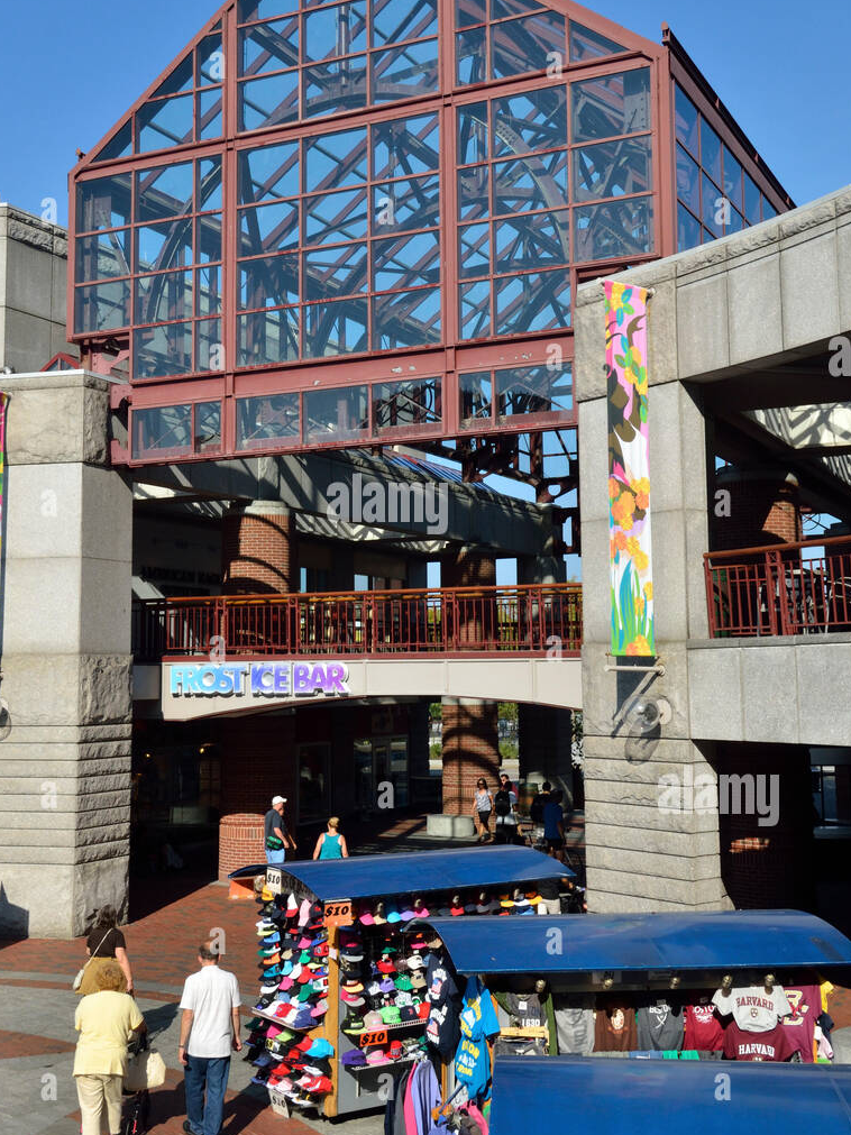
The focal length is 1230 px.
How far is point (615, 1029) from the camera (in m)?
8.35
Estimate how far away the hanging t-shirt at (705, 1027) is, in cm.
846.9
